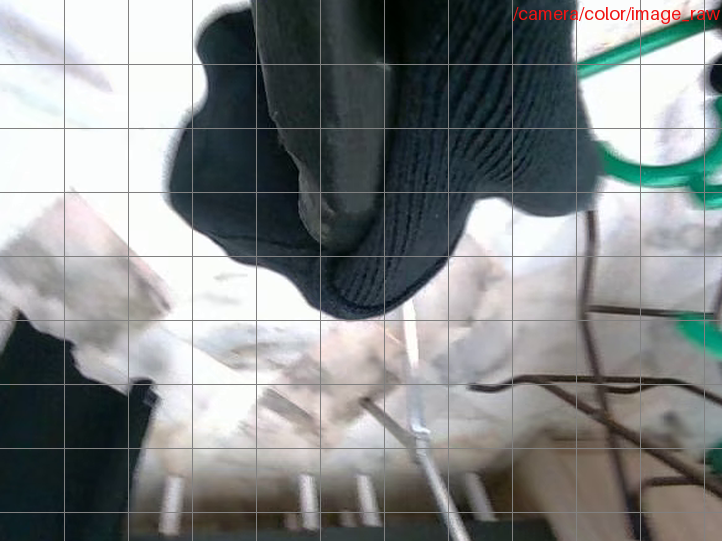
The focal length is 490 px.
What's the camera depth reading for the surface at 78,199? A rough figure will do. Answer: 85 centimeters
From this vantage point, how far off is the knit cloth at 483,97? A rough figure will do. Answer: 6 centimeters
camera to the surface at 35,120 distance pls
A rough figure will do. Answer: 76 centimeters
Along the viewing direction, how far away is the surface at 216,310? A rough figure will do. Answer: 104 centimeters
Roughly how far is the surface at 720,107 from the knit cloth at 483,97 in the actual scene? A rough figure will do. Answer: 15 centimeters
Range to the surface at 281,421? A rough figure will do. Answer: 131 centimeters
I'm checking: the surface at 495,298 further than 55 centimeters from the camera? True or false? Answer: True
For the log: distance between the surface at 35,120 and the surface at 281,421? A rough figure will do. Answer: 89 centimeters
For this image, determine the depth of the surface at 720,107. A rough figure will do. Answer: 17 centimeters
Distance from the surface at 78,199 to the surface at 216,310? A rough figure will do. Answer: 34 centimeters
